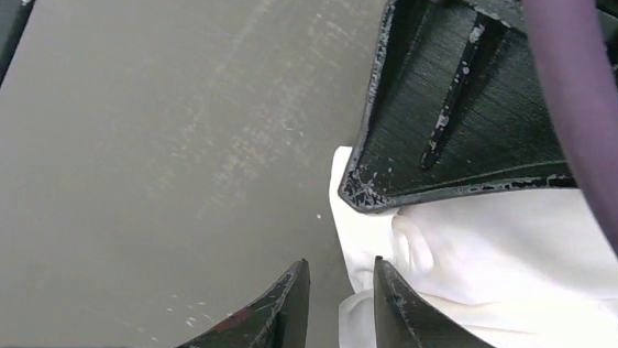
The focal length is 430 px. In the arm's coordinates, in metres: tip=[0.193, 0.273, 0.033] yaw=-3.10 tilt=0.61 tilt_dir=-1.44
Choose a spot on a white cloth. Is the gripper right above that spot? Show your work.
White cloth: at (519, 267)
Where the gripper would land: (342, 262)
Error right in the image ≈ 0.064 m
Error up in the image ≈ -0.002 m
Image right, in the arm's axes = (cos(yaw), sin(yaw)) = (cos(-3.10), sin(-3.10)) = (-0.999, -0.042)
Image up, in the arm's axes = (-sin(yaw), cos(yaw)) = (0.042, -0.999)
Move = error right × image right + error up × image up = 0.064 × (-0.999, -0.042) + (-0.002) × (0.042, -0.999) = (-0.064, -0.001) m
Target = tip + move = (0.193, 0.273) + (-0.064, -0.001) = (0.129, 0.272) m
Distance to move = √((-0.064)² + (-0.001)²) = 0.064 m
Lined up (within 0.02 m)? 0.064 ≥ 0.02, so no
